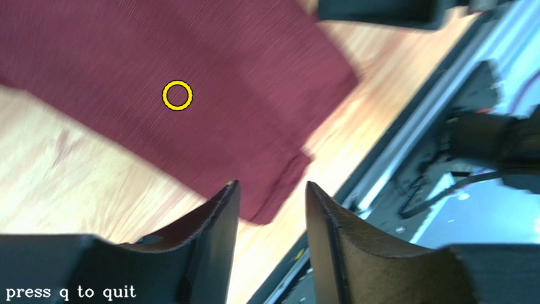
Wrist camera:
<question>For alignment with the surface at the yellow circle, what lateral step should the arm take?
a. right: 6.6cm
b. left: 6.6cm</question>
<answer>b.</answer>
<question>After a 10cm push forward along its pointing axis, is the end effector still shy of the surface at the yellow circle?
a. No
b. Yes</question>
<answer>a.</answer>
